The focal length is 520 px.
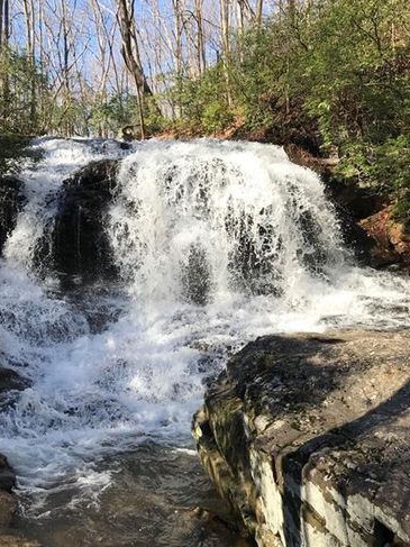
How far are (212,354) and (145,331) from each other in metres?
1.58

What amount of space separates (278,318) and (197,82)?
514 inches

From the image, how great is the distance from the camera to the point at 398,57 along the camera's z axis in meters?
12.0

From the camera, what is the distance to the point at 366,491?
95.6 inches

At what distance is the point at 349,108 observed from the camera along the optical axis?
480 inches

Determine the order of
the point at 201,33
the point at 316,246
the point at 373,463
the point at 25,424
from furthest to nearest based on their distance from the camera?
1. the point at 201,33
2. the point at 316,246
3. the point at 25,424
4. the point at 373,463

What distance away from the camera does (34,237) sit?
37.1 ft

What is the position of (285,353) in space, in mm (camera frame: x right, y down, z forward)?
(675, 668, 4347)

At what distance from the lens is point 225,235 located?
10.9 meters

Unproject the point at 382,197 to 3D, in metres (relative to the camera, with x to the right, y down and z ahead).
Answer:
(3.89, -1.67, 11.69)

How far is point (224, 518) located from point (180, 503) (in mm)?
525

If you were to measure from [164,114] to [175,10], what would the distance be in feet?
31.7

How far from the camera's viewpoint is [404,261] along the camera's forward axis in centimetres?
1065

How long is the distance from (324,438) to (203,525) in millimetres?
1754

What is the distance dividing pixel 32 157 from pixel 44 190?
0.93 m

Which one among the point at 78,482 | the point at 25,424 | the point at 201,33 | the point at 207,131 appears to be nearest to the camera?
the point at 78,482

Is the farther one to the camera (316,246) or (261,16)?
(261,16)

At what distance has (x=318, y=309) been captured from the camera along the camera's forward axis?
9168mm

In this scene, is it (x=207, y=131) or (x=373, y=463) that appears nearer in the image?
(x=373, y=463)

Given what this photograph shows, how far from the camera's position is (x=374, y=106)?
11.3 meters

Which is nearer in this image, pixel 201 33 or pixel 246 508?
pixel 246 508

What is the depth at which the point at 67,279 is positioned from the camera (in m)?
10.8

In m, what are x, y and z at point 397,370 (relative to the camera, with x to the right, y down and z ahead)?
(1.34, 0.67, 3.63)
